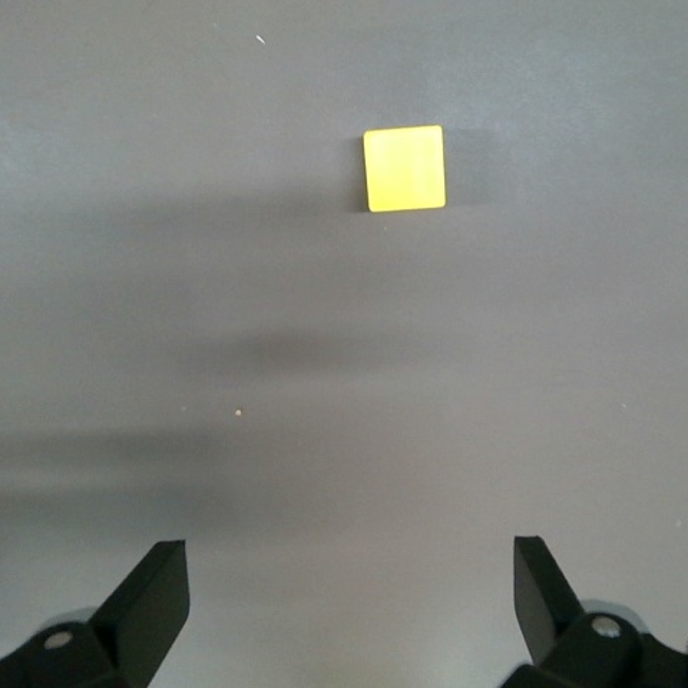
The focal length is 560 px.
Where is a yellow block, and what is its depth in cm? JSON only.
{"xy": [404, 158], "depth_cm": 34.7}
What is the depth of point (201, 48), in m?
0.373
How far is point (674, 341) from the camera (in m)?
0.431
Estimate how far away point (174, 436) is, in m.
0.464
